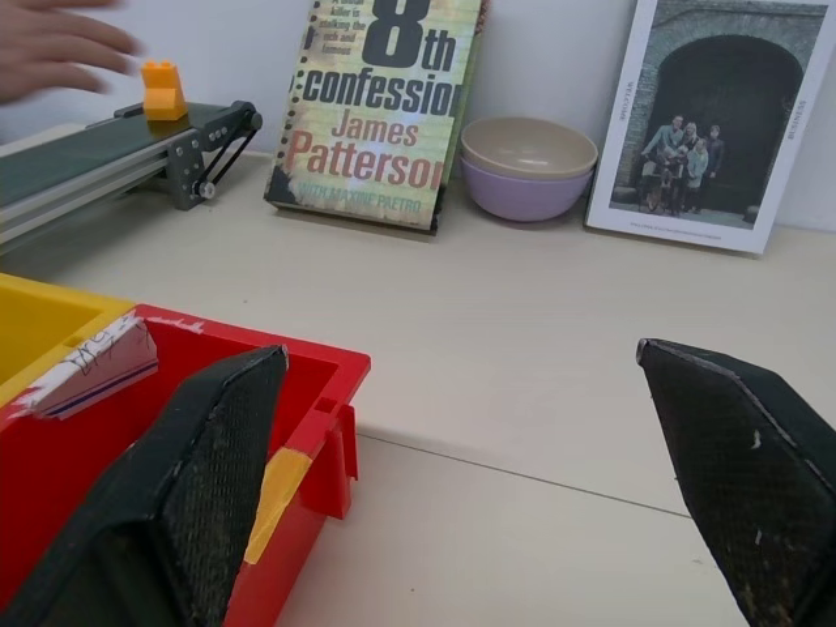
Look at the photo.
From the image, the width of the small orange block at (161,92) is estimated at 3.8 centimeters.
Looking through the camera, the small orange block at (161,92) is about 52.3 centimeters away.
The length of the small orange block at (161,92) is about 5.6 centimeters.
